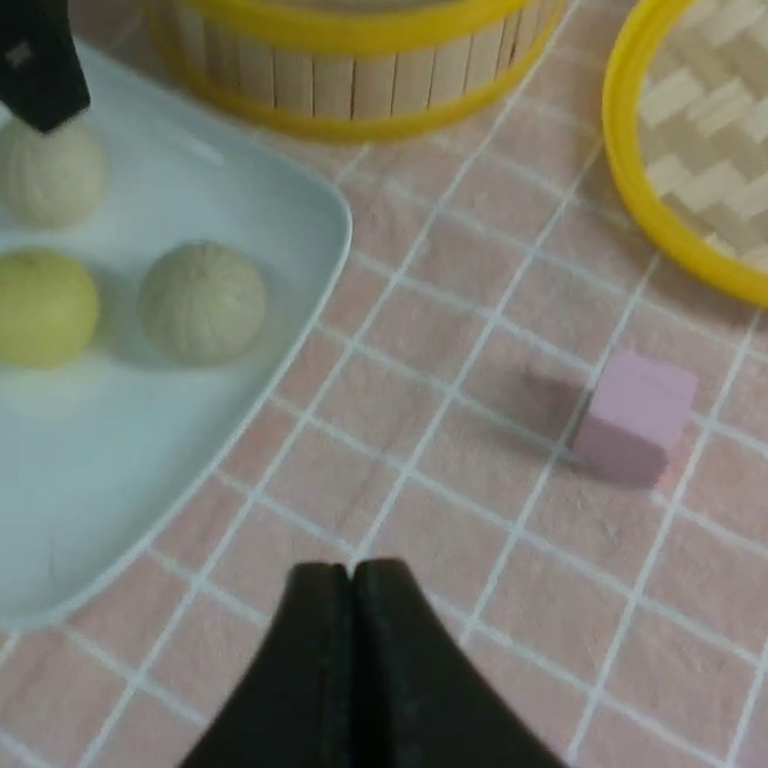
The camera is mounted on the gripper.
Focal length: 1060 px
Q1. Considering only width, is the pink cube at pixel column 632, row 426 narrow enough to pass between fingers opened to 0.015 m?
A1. No

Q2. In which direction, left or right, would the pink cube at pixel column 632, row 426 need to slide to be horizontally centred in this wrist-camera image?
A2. Left

